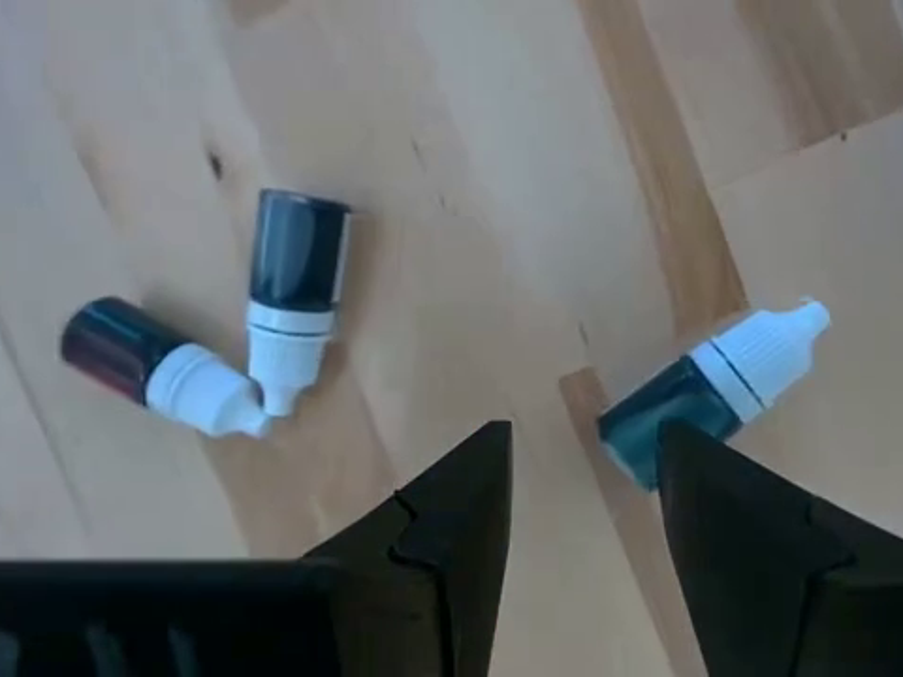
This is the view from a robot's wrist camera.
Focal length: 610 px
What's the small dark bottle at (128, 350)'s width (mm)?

17 millimeters

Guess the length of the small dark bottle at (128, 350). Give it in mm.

51 millimeters

